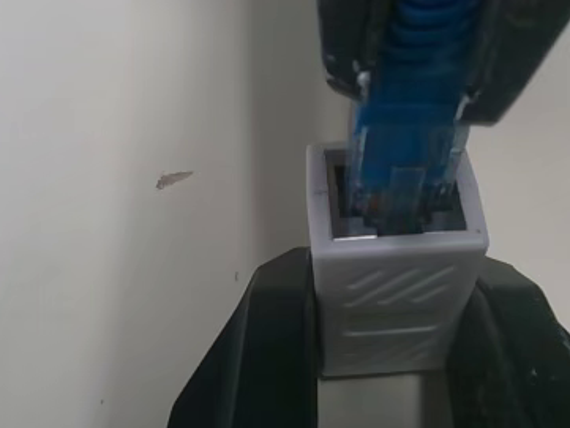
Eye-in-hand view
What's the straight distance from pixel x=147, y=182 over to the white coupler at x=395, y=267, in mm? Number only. 57
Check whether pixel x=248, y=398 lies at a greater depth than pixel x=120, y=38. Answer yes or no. No
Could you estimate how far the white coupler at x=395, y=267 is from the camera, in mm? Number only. 72
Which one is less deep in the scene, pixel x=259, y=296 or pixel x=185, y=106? pixel x=259, y=296
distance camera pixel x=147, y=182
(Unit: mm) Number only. 114
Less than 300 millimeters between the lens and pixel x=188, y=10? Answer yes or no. Yes
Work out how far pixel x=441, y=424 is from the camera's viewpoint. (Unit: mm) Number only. 89
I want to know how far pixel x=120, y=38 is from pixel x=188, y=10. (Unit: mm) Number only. 16
